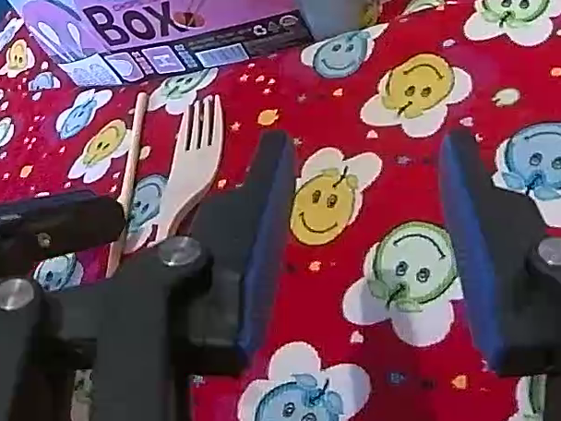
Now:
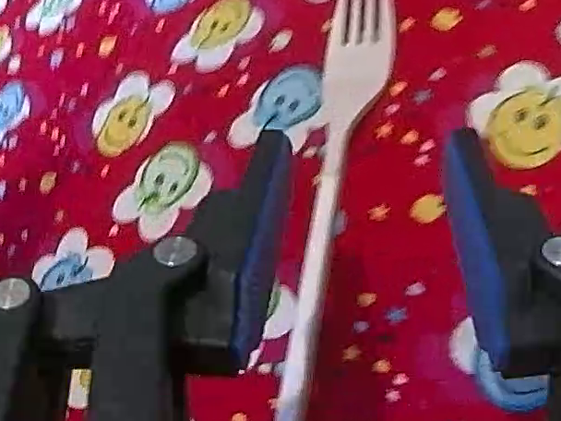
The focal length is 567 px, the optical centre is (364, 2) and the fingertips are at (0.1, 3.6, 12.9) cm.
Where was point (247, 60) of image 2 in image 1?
[119, 172]
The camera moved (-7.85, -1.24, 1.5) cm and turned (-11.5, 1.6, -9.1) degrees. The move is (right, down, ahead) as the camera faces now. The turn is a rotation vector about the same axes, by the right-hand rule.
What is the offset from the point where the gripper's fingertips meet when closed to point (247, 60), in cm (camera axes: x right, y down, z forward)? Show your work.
Match in image 1: (119, 172)
Lens distortion: too large to triangulate
Depth by eye ≈ 22.4 cm
Right of the camera = (x - centre x) * depth / focal length = (247 - 364) * 22.4 / 567 = -4.6 cm
Down from the camera = (y - centre y) * depth / focal length = (60 - 2) * 22.4 / 567 = 2.3 cm
From the fingertips = (right, down, depth) - fingertips = (-4.6, 2.3, 22.4) - (0.1, 3.6, 12.9) = (-4.7, -1.3, 9.5) cm
If I closed now, would that point be between the fingertips? no
